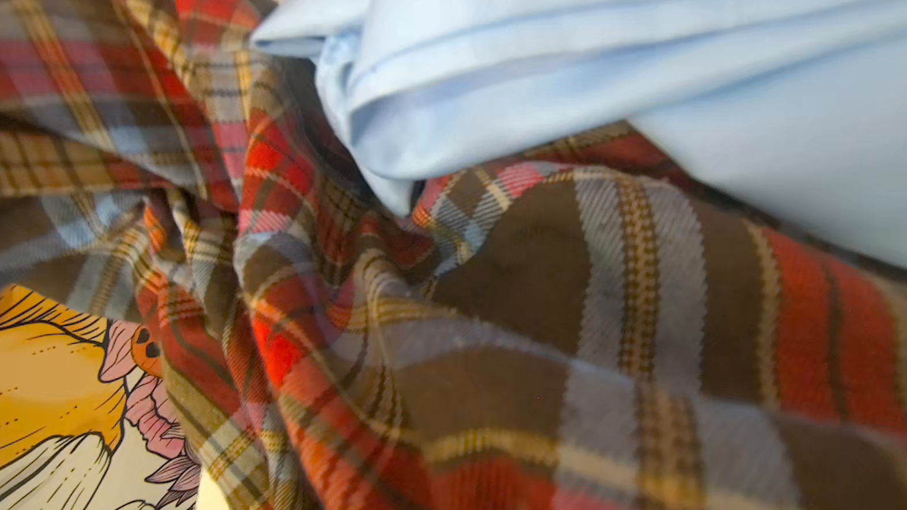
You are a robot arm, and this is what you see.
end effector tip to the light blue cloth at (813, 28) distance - 9.7 centimeters
